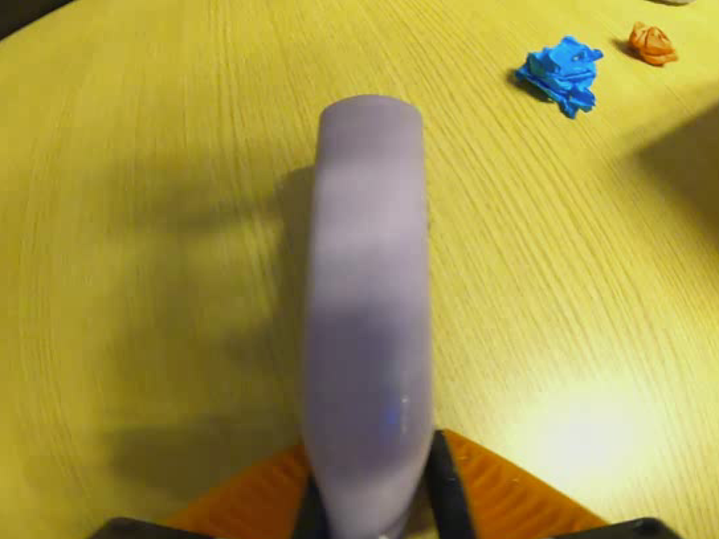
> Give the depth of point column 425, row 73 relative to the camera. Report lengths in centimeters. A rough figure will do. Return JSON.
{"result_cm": 21}
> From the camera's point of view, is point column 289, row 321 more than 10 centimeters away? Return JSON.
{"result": true}
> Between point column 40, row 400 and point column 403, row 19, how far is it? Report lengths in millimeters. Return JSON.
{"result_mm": 330}
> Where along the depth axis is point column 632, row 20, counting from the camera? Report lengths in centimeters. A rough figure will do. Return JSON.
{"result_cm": 23}
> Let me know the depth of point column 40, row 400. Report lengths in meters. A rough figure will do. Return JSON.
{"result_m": 0.16}
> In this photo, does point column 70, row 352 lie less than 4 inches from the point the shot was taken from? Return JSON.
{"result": false}
